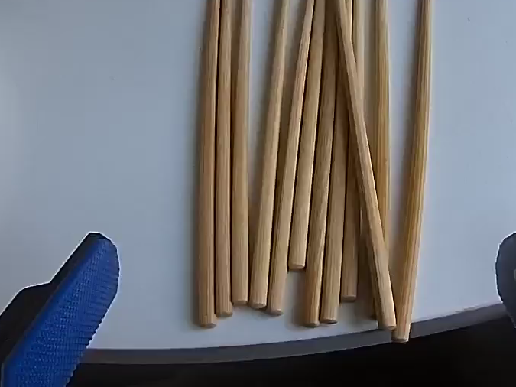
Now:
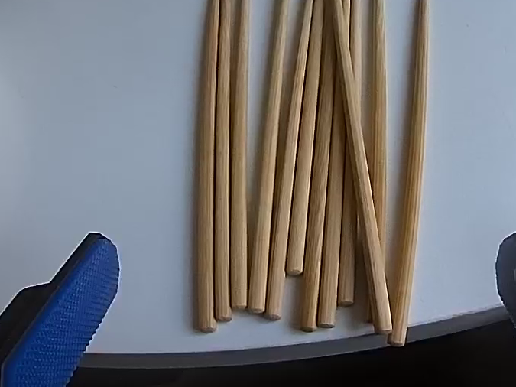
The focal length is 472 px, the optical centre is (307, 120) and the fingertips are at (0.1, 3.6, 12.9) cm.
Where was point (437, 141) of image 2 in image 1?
[446, 139]
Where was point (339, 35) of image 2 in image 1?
[342, 28]
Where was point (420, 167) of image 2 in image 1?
[424, 162]
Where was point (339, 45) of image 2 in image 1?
[341, 38]
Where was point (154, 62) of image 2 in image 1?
[155, 55]
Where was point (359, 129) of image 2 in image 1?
[362, 123]
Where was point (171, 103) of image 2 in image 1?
[172, 98]
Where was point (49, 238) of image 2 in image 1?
[48, 234]
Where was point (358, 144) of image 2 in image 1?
[361, 138]
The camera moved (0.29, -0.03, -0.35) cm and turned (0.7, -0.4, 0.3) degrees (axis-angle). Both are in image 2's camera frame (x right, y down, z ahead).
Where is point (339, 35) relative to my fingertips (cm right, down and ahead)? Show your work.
Match in image 1: (342, 28)
Lens distortion: small
Without the rotation = (342, 28) rotated by (-0.7, 0.4, -0.3) degrees = (345, 34)
Disparity in x = 345 - 339 = 6 px, too small to triangulate
Estimated depth ~ 25.8 cm
Right of the camera = (x - centre x) * depth / focal length = (339 - 307) * 25.8 / 472 = 1.7 cm
Down from the camera = (y - centre y) * depth / focal length = (35 - 120) * 25.8 / 472 = -4.6 cm
Offset = (right, down, depth) - fingertips = (1.7, -4.6, 25.8) - (0.1, 3.6, 12.9) = (1.6, -8.2, 12.9) cm
Between the fingers? no
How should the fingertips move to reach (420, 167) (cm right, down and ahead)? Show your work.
Match in image 1: (424, 162)
Lens distortion: small
Without the rotation = (424, 162) rotated by (-0.7, 0.4, -0.3) degrees = (428, 167)
Disparity in x = 428 - 420 = 8 px, too small to triangulate
Estimated depth ~ 21.0 cm
Right of the camera ~ 5.2 cm
Down from the camera ~ 2.1 cm
Offset = (right, down, depth) - fingertips = (5.2, 2.1, 21.0) - (0.1, 3.6, 12.9) = (5.1, -1.5, 8.1) cm
Between the fingers? no
